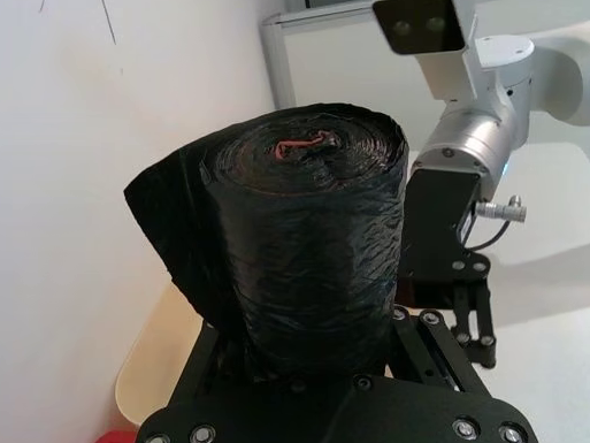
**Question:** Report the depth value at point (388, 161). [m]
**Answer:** 0.091

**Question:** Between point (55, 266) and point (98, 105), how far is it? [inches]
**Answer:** 5.8

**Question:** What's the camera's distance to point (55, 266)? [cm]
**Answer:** 34.3

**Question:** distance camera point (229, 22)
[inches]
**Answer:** 29.1

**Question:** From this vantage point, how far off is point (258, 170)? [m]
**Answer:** 0.093

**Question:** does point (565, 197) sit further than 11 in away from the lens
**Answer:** Yes.

